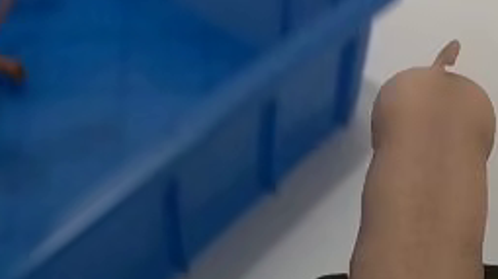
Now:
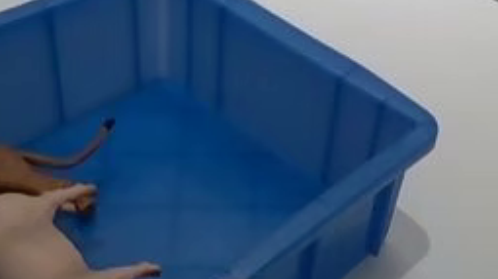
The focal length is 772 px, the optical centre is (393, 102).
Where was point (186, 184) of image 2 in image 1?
[130, 65]
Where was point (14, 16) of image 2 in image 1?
out of view
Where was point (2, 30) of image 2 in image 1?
out of view
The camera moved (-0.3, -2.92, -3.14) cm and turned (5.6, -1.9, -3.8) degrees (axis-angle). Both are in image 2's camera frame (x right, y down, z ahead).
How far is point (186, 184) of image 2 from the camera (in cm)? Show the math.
Same point in image 1: (130, 65)
Lens distortion: small
Corrected for the turn = (130, 65) rotated by (-5.6, 1.9, 3.8) degrees = (159, 124)
Shift in y = 124 - 184 = -60 px
Pixels from centre = 124 - 102 = 22 px
Depth = (focal length * move down - pixels from centre * move ahead) / shift = (772 * (-2.92) - 22 * (-3.14)) / (-60) = (-2254.24 - (-69.08)) / (-60) = -2185.16 / (-60) = 36.4 cm
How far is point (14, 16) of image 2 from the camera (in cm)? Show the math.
Same point in image 1: out of view, so can't triangulate
Estimated depth ≈ 32.5 cm
